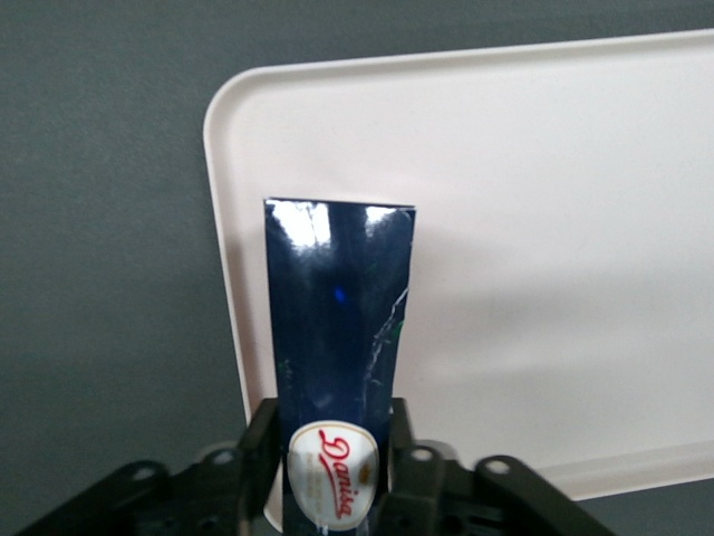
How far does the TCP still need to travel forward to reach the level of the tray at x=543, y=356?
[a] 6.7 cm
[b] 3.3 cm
[a]
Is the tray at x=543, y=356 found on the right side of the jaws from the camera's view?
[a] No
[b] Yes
[b]
